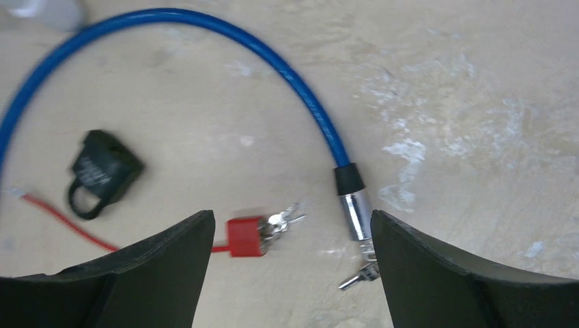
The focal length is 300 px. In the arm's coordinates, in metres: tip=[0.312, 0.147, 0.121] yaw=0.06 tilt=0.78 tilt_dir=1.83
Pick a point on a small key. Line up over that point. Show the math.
Small key: pixel (369, 273)
Spot straight below the gripper: (317, 191)
Error right in the picture ~ 0.045 m
Error up in the picture ~ -0.072 m
Picture right, in the arm's axes = (cos(yaw), sin(yaw)) = (cos(0.06), sin(0.06)) = (0.998, 0.060)
Picture up, in the arm's axes = (-sin(yaw), cos(yaw)) = (-0.060, 0.998)
Move = error right * picture right + error up * picture up = 0.045 * (0.998, 0.060) + (-0.072) * (-0.060, 0.998) = (0.049, -0.069) m
New position = tip + move = (0.312, 0.147) + (0.049, -0.069) = (0.361, 0.078) m
Length of the move = sqrt(0.049**2 + (-0.069)**2) = 0.085 m
Lined up before the move (within 0.02 m)? 0.085 >= 0.02, so no
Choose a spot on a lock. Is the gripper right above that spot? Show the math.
Lock: pixel (107, 167)
Spot straight below the gripper: (317, 191)
Error right in the picture ~ -0.184 m
Error up in the picture ~ 0.021 m
Picture right, in the arm's axes = (cos(yaw), sin(yaw)) = (cos(0.06), sin(0.06)) = (0.998, 0.060)
Picture up, in the arm's axes = (-sin(yaw), cos(yaw)) = (-0.060, 0.998)
Move = error right * picture right + error up * picture up = -0.184 * (0.998, 0.060) + 0.021 * (-0.060, 0.998) = (-0.185, 0.010) m
New position = tip + move = (0.312, 0.147) + (-0.185, 0.010) = (0.127, 0.157) m
Length of the move = sqrt((-0.185)**2 + 0.010**2) = 0.185 m
Lined up (within 0.02 m)? 0.185 >= 0.02, so no
